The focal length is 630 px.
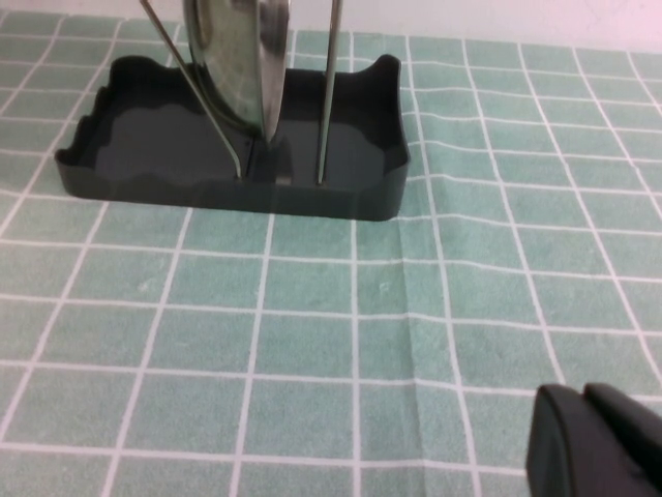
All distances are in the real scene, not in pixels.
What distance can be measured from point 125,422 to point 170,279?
8.4 cm

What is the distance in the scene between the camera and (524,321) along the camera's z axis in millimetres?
322

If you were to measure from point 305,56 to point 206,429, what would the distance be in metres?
0.341

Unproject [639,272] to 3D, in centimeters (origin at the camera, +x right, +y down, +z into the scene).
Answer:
(17.5, 0.6, 35.6)

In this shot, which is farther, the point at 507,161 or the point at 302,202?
the point at 507,161

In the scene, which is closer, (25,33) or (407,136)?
(407,136)

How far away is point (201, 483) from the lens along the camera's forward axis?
24.8cm

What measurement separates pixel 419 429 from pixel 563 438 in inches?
7.18

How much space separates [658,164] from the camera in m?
0.435

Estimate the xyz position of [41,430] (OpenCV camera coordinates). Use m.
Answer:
(-0.118, 0.069, 0.260)

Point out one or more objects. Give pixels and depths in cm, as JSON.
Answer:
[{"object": "rack", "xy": [156, 136], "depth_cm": 41.8}]

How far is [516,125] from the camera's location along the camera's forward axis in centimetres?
45.5

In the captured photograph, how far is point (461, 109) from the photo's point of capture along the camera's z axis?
1.528 feet

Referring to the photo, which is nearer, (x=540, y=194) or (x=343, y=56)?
(x=540, y=194)

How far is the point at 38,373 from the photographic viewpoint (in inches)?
10.98

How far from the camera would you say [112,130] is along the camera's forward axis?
41.5cm

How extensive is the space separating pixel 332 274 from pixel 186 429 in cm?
11.3

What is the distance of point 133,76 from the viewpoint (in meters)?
0.449
